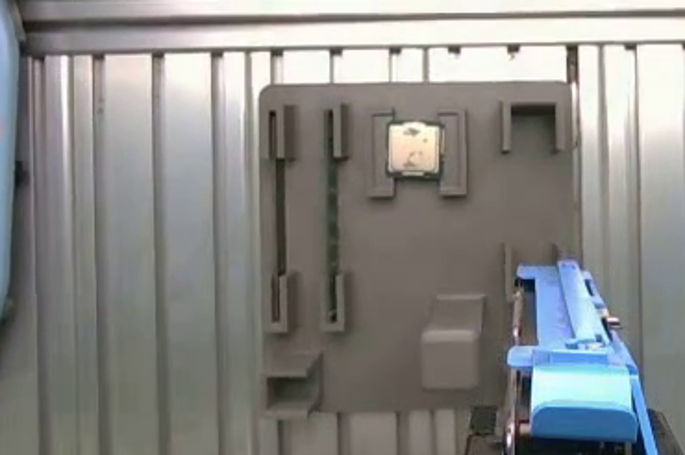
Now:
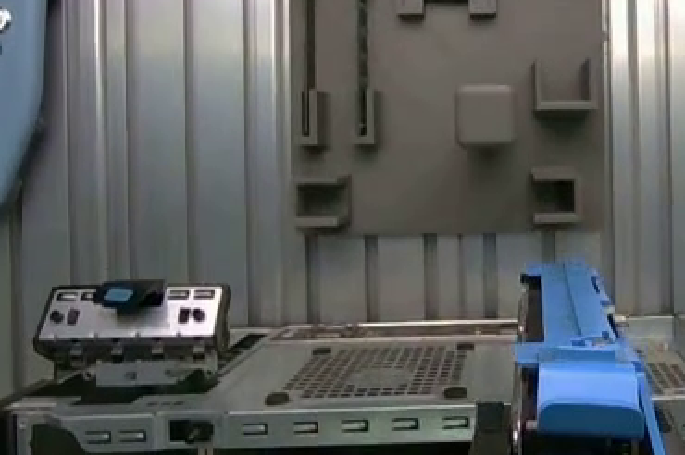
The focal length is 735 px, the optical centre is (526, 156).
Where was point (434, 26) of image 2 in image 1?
[404, 207]
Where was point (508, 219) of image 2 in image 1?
[479, 395]
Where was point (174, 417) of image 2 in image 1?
out of view
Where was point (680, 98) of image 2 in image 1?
[651, 271]
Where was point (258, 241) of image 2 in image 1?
[229, 416]
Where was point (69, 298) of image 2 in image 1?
out of view
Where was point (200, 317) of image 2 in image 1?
out of view
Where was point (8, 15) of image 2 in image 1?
out of view
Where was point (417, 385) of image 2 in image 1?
out of view
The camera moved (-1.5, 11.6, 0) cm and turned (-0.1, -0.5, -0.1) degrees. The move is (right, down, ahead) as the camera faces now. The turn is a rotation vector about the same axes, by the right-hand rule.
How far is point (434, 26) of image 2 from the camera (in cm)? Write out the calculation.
Match in image 1: (404, 207)
Lens distortion: small
Without the rotation = (404, 207) rotated by (0.1, 0.5, 0.1) degrees = (411, 205)
Shift in y = 205 - 26 = 179 px
Pixels from centre = 205 - 156 = 49 px
Depth = (focal length * move down - pixels from centre * move ahead) / shift = (735 * 11.6 - 49 * 0) / 179 = (8526 - 0) / 179 = 8526 / 179 = 47.6 cm
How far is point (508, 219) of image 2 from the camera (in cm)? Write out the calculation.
Match in image 1: (479, 395)
Lens distortion: small
Without the rotation = (479, 395) rotated by (0.1, 0.5, 0.1) degrees = (485, 393)
Shift in y = 393 - 219 = 174 px
Pixels from centre = 393 - 156 = 237 px
Depth = (focal length * move down - pixels from centre * move ahead) / shift = (735 * 11.6 - 237 * 0) / 174 = (8526 - 0) / 174 = 8526 / 174 = 49.0 cm
